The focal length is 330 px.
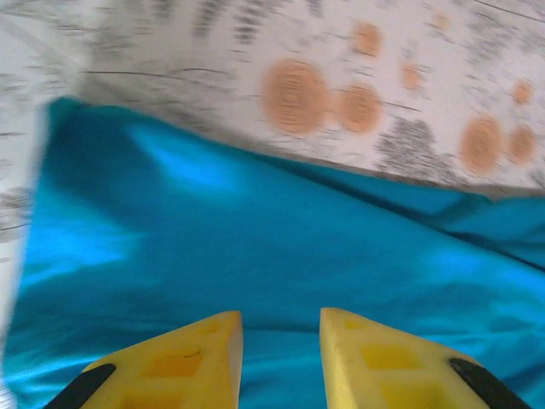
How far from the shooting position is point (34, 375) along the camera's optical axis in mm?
138

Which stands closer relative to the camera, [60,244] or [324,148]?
[60,244]

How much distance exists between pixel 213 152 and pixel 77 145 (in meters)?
0.05

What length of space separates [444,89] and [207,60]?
6.11 inches

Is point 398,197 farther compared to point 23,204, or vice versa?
point 398,197

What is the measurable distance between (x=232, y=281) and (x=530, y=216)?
0.23m

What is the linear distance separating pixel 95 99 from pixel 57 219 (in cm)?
5.7

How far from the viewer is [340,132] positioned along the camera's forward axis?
0.19m

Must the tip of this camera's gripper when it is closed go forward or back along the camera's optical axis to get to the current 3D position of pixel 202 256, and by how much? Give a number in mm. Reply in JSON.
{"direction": "forward", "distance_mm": 73}

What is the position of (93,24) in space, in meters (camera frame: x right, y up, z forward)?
(-0.080, 0.079, 0.144)

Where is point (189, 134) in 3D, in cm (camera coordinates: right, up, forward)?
(-3.8, 3.1, 14.6)

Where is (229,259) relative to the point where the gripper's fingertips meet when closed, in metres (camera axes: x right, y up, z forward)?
(-0.026, 0.006, 0.078)

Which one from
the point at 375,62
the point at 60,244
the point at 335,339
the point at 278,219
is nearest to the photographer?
the point at 335,339

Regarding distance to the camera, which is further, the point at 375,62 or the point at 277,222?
the point at 375,62

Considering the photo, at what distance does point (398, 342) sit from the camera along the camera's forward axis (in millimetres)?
71

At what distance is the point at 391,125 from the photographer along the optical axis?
0.21 meters

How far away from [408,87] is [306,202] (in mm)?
103

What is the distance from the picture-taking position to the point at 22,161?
0.466ft

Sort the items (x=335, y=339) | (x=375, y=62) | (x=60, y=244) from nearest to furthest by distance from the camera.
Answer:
(x=335, y=339)
(x=60, y=244)
(x=375, y=62)

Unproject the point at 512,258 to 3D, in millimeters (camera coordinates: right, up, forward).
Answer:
(174, -39, 242)

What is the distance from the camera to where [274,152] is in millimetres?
182

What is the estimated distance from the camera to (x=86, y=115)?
0.420 feet

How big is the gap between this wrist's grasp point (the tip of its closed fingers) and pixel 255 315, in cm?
9.3

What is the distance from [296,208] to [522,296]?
0.20m

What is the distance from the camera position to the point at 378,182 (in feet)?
0.65

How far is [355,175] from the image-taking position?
0.19 metres

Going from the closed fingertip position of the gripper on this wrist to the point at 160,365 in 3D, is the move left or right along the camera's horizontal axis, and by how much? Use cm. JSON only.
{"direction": "left", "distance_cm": 2.7}
